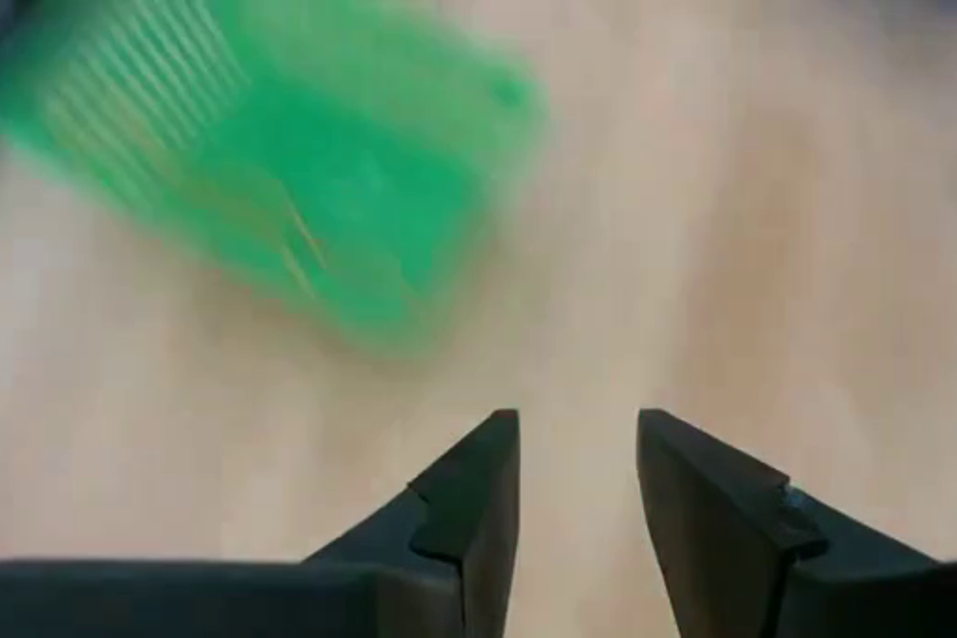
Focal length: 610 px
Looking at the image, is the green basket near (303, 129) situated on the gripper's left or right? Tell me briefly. Left for the green basket near (303, 129).
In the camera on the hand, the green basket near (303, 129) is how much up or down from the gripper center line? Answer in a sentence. Move 5.3 cm up.
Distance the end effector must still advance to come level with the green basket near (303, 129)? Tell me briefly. 18.5 cm along the approach axis.
